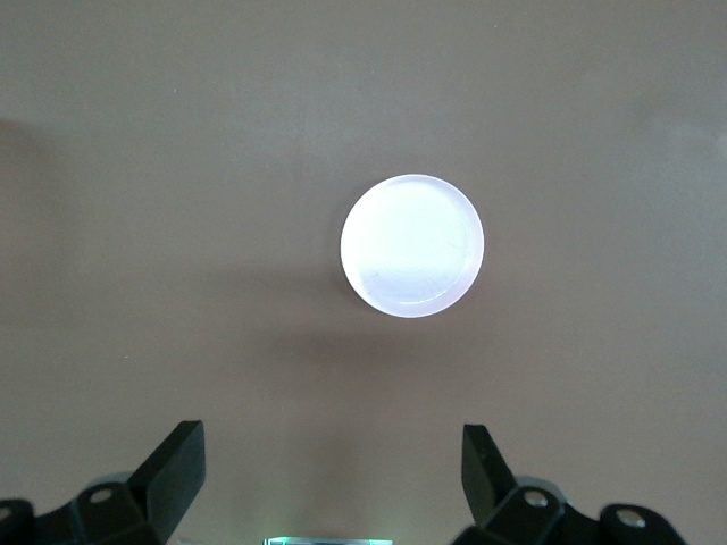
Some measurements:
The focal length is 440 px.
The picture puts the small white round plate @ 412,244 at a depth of 579 mm.
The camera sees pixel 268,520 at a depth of 651 mm.
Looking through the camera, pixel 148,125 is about 533 mm away.
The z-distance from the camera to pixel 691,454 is 670 mm.
